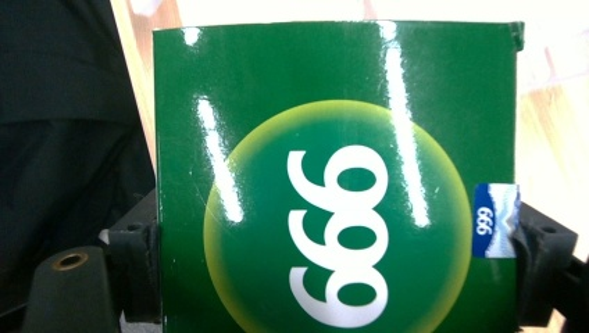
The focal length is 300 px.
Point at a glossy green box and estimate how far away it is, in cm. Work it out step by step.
Location: (336, 122)
Edges: (158, 175), (512, 177)
Size in pixels = sqrt((512 - 158)^2 + (177 - 175)^2) = 354 px
True size: about 7.8 cm
Distance from the camera = focal length * true size / size in pixels = 300 * 7.8 / 354 = 6.6 cm
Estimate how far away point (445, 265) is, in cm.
6.6
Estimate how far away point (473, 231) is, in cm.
6.6
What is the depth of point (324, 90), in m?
0.064
